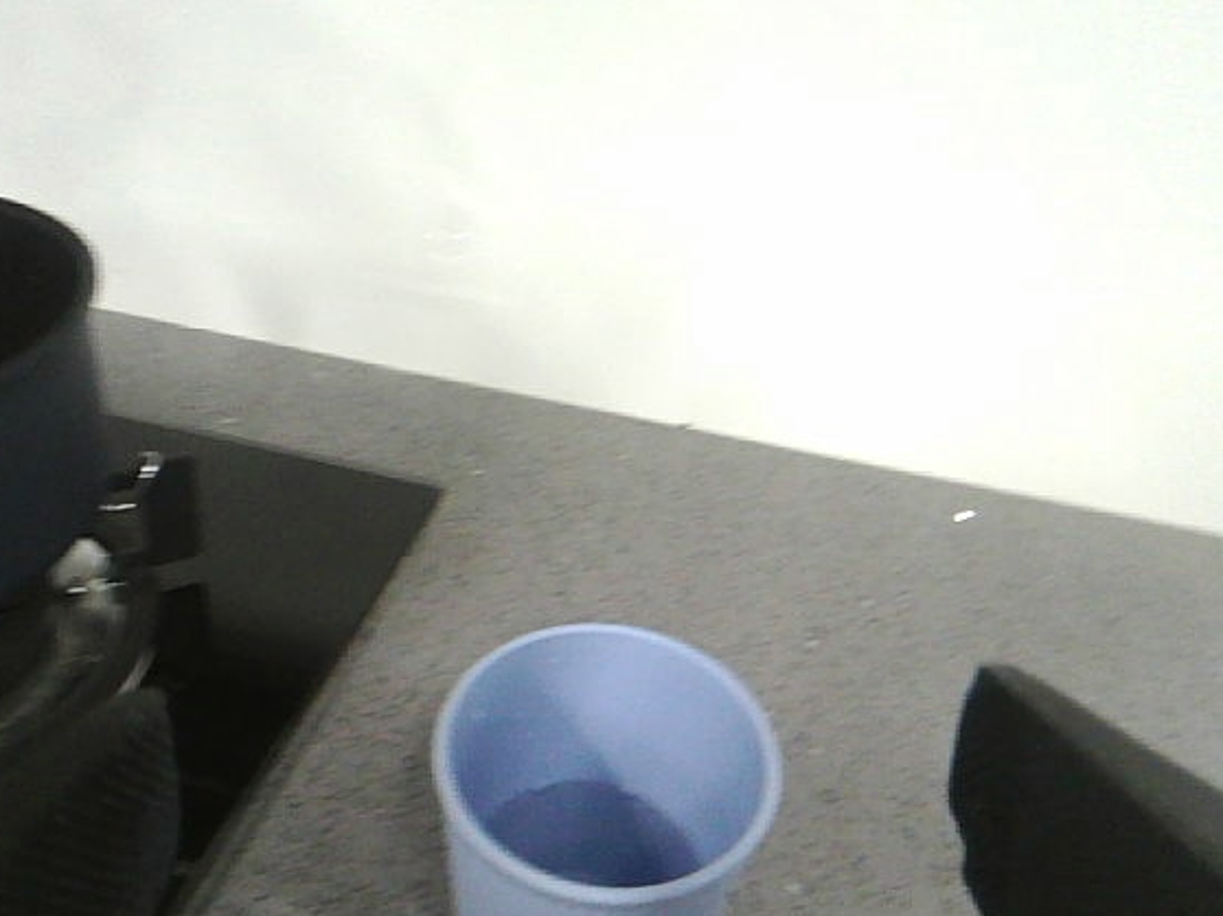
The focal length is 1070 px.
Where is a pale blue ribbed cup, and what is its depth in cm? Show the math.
Position in the image: (619, 912)
Edges: (446, 818), (772, 818)
Size in pixels = 772 - 446 = 326 px
Physical size: about 7.5 cm
Distance from the camera = focal length * physical size / size in pixels = 1070 * 7.5 / 326 = 24.6 cm
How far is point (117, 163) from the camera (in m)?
0.57
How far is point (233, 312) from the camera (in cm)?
61.5
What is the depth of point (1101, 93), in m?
0.47
